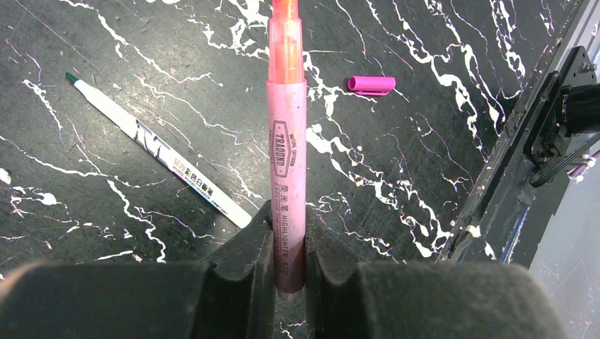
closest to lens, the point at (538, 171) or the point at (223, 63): the point at (223, 63)
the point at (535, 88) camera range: 38.2 cm
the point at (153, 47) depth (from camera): 17.7 cm
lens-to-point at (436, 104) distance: 29.3 cm
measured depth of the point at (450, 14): 30.0 cm
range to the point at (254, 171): 20.8 cm
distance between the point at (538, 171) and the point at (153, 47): 44.5 cm
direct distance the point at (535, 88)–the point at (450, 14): 17.9 cm
